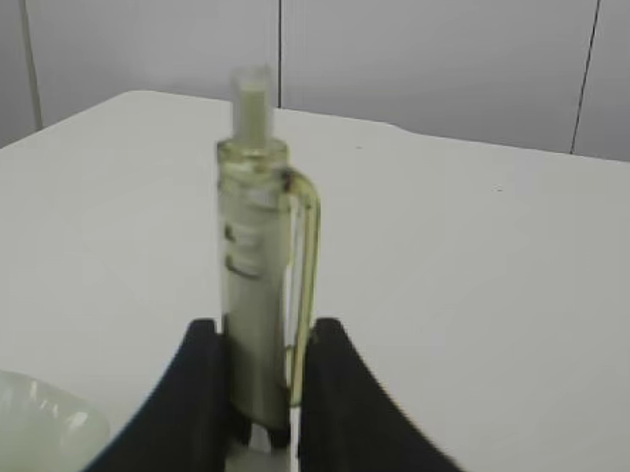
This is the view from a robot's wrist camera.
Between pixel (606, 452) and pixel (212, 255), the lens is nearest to pixel (606, 452).
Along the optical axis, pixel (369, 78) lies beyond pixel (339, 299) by 42.3 centimetres.
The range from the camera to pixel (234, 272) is 10.7 centimetres.
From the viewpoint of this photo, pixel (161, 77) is 107.8 centimetres away.
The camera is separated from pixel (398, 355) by 49.2 centimetres.
